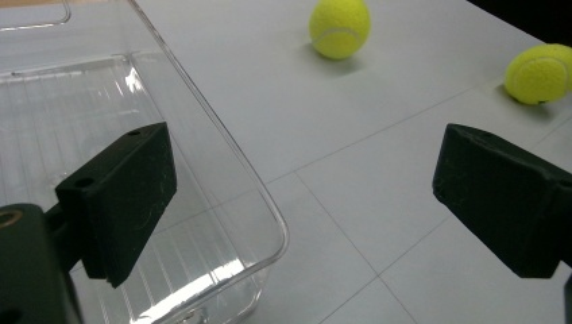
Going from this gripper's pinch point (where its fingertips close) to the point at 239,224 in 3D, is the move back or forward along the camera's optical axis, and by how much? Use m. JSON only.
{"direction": "forward", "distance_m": 0.064}

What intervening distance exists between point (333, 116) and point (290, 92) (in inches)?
1.88

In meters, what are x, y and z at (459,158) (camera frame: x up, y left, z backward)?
(0.001, -0.050, -0.084)

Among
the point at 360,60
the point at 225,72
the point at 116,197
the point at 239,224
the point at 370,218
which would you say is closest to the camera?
the point at 116,197

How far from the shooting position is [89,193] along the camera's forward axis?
2.37 inches

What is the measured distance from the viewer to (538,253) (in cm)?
6.7

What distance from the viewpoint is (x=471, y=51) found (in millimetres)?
423

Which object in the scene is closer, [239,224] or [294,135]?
[239,224]

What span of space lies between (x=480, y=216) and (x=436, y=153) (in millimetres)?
206

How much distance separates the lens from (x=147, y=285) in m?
0.155

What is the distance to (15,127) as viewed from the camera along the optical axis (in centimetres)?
20.3

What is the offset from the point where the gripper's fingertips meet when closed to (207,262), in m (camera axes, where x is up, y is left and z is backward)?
(-0.062, 0.050, -0.059)

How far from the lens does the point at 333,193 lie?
21.5 cm

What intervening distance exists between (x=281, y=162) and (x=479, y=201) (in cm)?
15.5

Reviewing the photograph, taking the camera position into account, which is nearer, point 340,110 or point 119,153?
point 119,153

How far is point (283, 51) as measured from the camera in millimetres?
324

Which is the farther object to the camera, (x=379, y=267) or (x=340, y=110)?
(x=340, y=110)

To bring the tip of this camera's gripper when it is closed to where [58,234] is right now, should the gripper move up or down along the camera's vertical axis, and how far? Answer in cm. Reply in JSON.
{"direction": "down", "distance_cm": 1.9}

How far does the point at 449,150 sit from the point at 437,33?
44.2cm

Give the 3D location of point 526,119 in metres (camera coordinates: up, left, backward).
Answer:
(0.049, -0.278, -0.335)

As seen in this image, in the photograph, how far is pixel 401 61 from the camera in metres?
0.362

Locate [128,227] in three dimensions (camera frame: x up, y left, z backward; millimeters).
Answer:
(-16, 38, -71)

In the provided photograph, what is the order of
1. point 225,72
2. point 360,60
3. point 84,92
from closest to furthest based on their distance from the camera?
point 84,92 → point 225,72 → point 360,60

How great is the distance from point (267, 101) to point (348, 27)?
4.56 inches

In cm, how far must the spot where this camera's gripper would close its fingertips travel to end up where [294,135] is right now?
13.8

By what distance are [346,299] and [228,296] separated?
0.068 meters

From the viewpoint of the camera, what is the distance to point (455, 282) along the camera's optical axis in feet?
0.619
